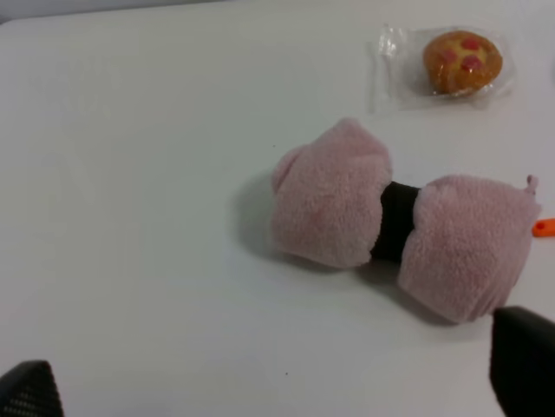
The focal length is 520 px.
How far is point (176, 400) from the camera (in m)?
0.355
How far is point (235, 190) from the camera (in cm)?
46.8
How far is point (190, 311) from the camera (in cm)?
39.6
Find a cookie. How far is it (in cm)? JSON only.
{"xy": [461, 61], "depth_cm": 48.5}
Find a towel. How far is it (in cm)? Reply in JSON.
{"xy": [403, 221], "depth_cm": 34.8}
